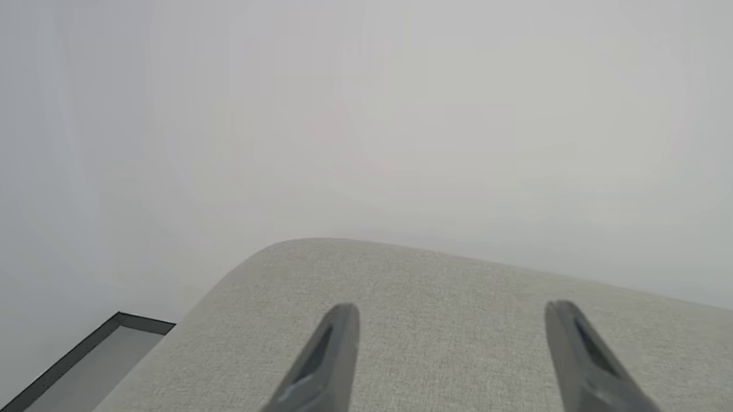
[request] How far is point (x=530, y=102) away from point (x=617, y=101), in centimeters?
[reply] ~10.0 centimeters
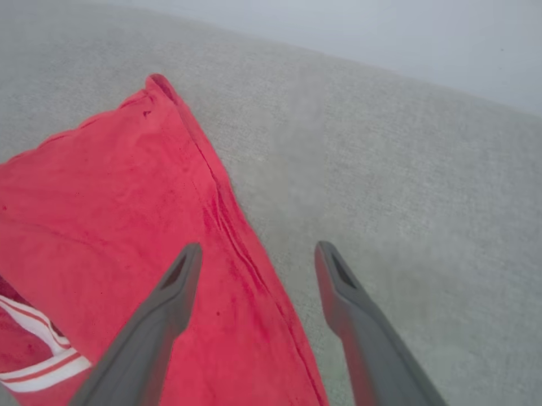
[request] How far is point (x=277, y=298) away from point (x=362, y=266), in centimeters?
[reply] ~6.5 centimeters
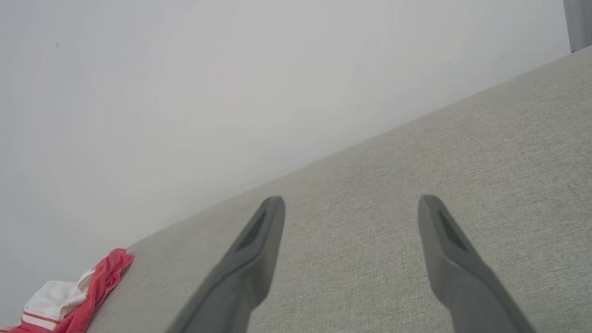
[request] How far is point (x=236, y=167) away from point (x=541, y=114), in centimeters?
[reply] ~55.8 centimeters
